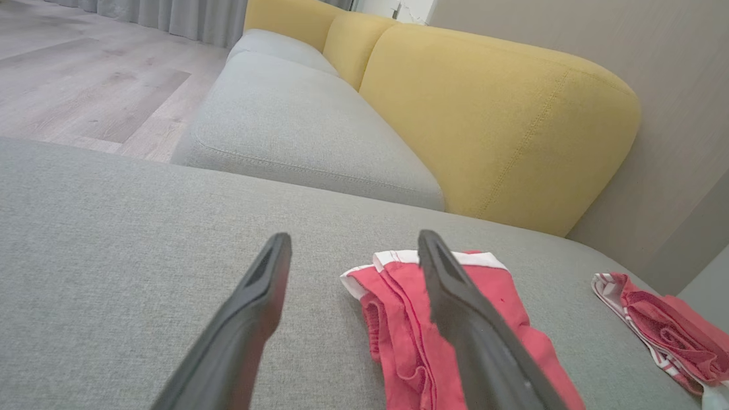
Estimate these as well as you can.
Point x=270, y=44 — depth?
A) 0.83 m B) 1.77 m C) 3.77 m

B

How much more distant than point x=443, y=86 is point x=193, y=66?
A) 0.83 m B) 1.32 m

B

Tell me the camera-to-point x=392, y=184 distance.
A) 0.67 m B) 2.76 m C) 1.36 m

A

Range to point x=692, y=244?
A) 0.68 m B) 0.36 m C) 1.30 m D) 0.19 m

A

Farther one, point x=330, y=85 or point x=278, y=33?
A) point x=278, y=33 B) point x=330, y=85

A

